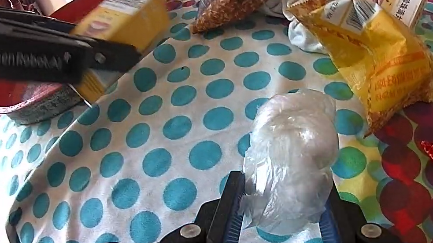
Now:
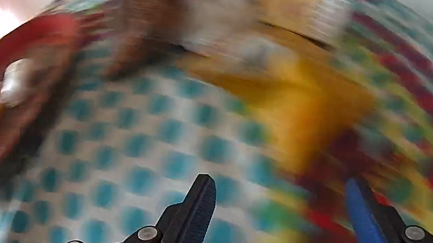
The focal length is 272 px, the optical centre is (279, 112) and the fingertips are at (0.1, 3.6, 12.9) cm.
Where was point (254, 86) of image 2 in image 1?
[346, 39]
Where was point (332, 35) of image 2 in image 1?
[409, 20]
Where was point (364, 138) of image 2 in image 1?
out of view
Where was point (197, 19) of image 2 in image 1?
out of view
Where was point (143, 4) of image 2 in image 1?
out of view
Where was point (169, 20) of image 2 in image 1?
out of view
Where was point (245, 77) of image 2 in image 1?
[339, 27]
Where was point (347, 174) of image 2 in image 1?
[424, 138]
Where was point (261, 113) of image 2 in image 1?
[350, 70]
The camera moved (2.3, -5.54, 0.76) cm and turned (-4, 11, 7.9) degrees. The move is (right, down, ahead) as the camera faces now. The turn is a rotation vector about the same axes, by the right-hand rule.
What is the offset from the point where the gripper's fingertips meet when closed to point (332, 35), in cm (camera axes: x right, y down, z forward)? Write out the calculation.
Same point in image 1: (409, 20)
Lens distortion: too large to triangulate
Depth by eye: about 26.9 cm
Right of the camera: about 5.5 cm
Down from the camera: about -8.0 cm
Offset = (right, down, depth) - fingertips = (5.5, -8.0, 26.9) - (0.1, 3.6, 12.9) = (5.4, -11.6, 14.0) cm
Between the fingers? no
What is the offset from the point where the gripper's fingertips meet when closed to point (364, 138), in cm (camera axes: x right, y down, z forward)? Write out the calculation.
Same point in image 1: out of view, so can't triangulate
Depth by eye: about 22.1 cm
Right of the camera: about 7.1 cm
Down from the camera: about 2.1 cm
Offset = (right, down, depth) - fingertips = (7.1, 2.1, 22.1) - (0.1, 3.6, 12.9) = (7.0, -1.5, 9.2) cm
Between the fingers? no
